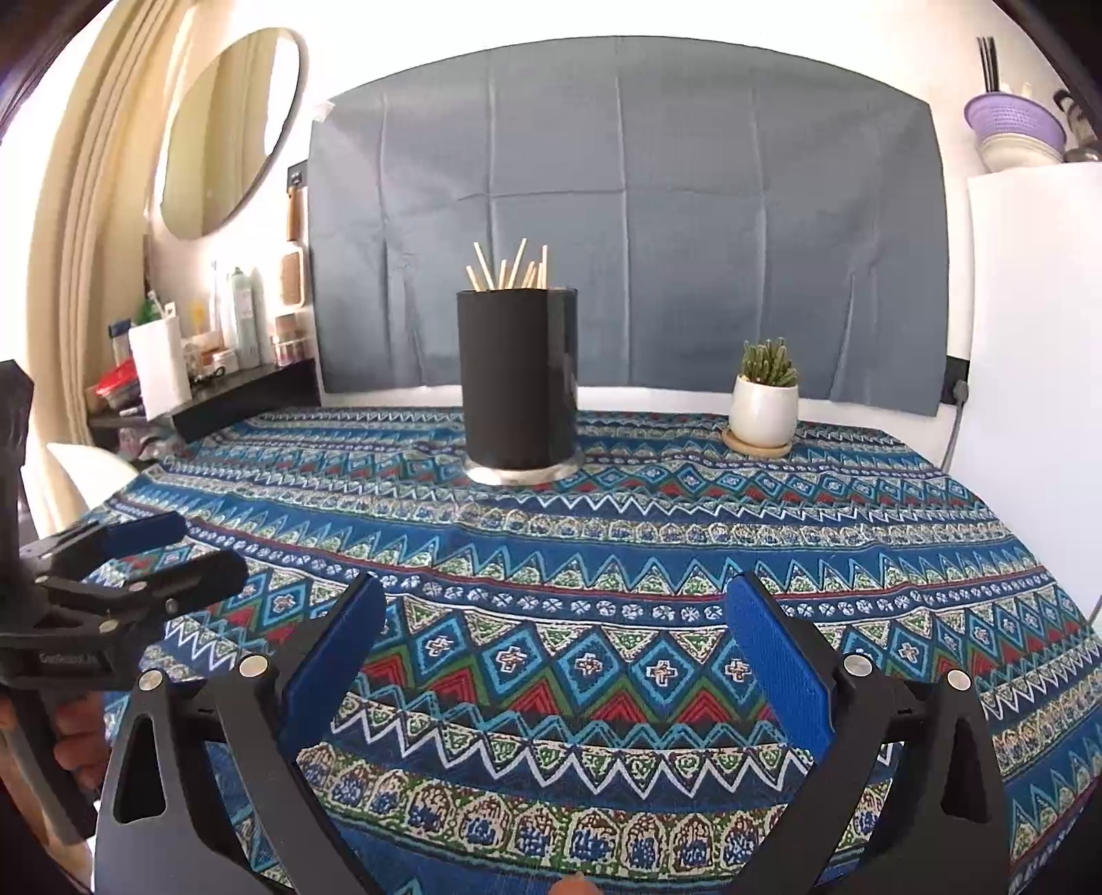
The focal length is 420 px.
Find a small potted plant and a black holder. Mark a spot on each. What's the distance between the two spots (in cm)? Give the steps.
Small potted plant: pixel (764, 400), depth ≈ 39.1 cm
Black holder: pixel (517, 376), depth ≈ 33.6 cm
Offset in the image plane ≈ 24.5 cm
Depth offset = 39.1 - 33.6 = 5.5 cm
Distance = √(offset in the image plane² + depth offset²) = √(24.5² + 5.5²) = 25.1 cm
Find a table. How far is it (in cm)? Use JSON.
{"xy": [861, 524], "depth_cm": 26.8}
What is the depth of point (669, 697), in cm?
16.0
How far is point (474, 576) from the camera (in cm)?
24.7
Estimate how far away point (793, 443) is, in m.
0.439
